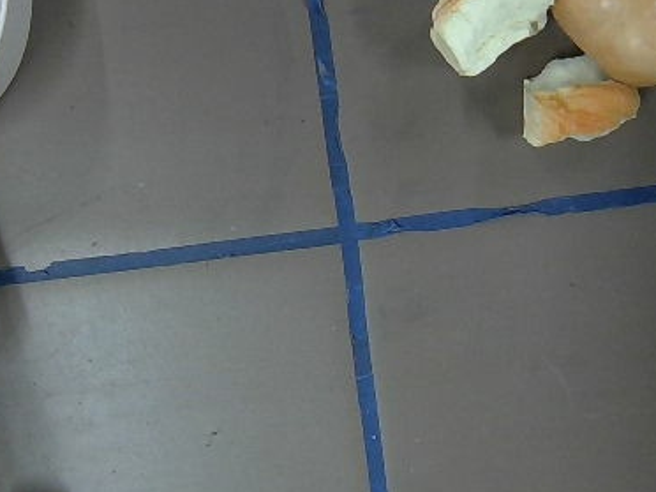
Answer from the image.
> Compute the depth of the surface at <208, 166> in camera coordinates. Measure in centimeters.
46 cm
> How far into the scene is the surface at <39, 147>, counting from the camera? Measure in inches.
18 in
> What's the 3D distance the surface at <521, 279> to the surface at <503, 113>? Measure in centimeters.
9 cm
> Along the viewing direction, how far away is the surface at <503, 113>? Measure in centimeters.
46 cm
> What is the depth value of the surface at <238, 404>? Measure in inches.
19 in
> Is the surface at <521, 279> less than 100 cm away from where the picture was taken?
yes
